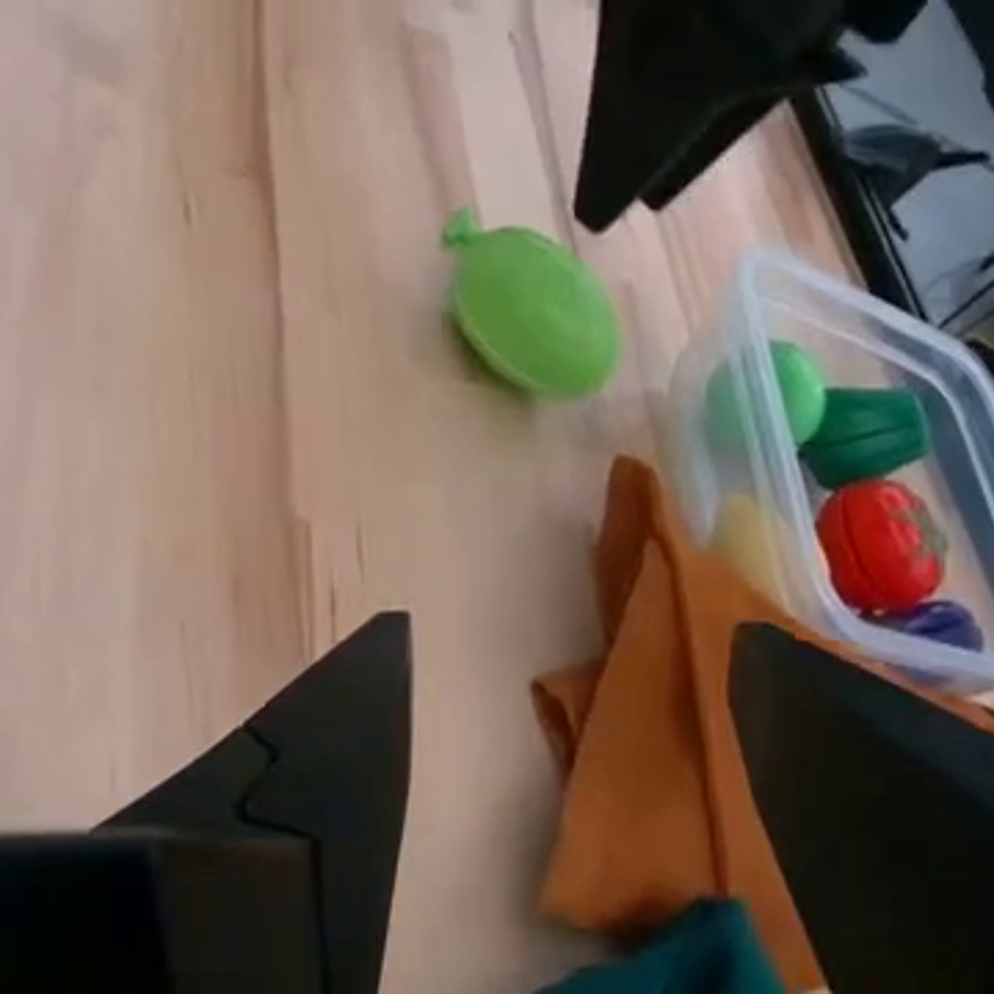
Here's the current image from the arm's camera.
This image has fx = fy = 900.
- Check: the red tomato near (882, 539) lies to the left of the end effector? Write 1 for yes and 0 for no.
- 0
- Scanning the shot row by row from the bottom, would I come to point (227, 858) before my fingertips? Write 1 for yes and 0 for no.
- 1.
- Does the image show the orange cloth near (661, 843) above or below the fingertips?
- The orange cloth near (661, 843) appears below the fingertips in the image.
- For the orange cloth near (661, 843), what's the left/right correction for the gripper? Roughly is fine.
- For the fingers to line up with the orange cloth near (661, 843), the hand should shift 4 centimeters right.
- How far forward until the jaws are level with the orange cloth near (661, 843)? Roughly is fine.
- Measured along the approach axis, the fingertips are short of the orange cloth near (661, 843) by 10 centimeters.
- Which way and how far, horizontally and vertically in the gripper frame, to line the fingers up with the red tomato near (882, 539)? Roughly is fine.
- The in-plane displacement from the gripper axis to the red tomato near (882, 539) amounts to 15 centimeters right and 8 centimeters down.
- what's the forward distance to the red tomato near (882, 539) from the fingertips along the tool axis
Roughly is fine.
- The forward distance from the fingertips along the tool axis to the red tomato near (882, 539) is 23 centimeters.
